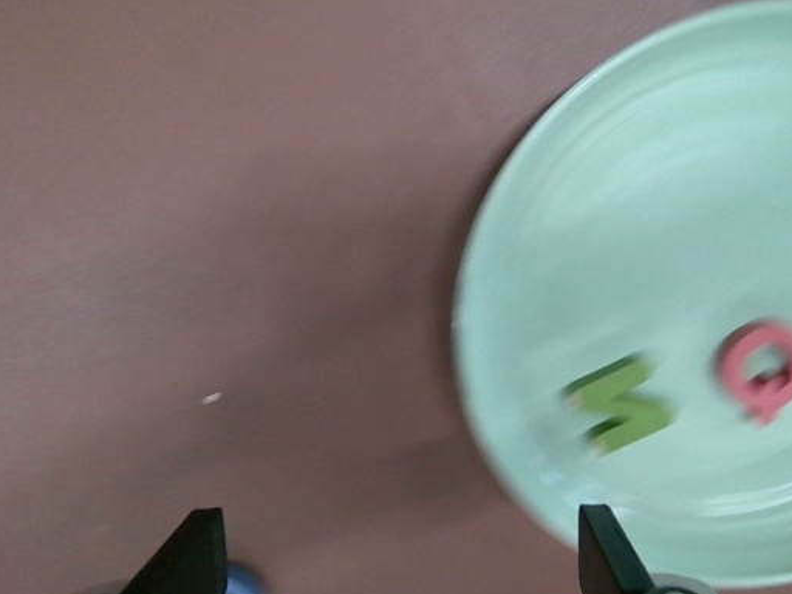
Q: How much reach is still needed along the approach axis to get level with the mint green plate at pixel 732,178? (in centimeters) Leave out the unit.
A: 5.2
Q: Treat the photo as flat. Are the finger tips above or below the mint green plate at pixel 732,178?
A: below
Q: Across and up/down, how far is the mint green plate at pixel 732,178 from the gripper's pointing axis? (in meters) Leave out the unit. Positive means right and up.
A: (0.112, 0.095)
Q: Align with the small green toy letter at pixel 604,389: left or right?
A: right
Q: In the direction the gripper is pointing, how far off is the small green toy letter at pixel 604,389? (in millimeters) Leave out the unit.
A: 59
